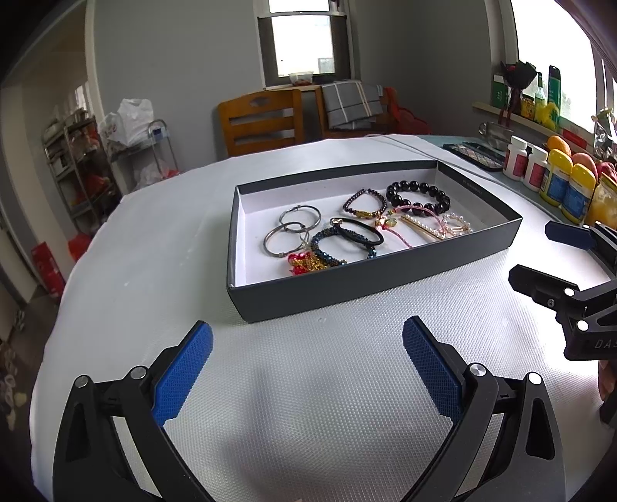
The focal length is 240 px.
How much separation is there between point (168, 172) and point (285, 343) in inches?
45.39

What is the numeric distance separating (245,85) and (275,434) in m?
1.32

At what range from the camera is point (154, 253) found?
25.3 centimetres

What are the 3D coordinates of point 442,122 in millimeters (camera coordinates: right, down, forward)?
(688, -682, 944)

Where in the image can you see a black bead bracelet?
[418,193]

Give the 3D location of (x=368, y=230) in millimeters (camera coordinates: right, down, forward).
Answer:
(62, -26, 240)

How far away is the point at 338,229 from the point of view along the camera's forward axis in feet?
0.77

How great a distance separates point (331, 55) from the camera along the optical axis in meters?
1.00

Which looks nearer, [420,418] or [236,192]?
[420,418]

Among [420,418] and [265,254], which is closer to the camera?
[420,418]

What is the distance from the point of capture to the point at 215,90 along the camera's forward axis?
2.995ft

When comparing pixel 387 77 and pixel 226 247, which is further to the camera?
pixel 387 77

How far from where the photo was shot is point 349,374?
0.441 ft

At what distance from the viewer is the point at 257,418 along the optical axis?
0.380 feet

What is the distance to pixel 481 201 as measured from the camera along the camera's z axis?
23.5 centimetres

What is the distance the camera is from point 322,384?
0.432 feet

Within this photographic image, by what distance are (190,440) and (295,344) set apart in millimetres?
101

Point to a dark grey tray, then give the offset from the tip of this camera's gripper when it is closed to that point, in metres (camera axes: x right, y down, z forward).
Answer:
(347, 279), offset (0.027, -0.018, 0.030)

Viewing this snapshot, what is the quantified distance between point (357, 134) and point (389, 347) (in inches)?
45.38
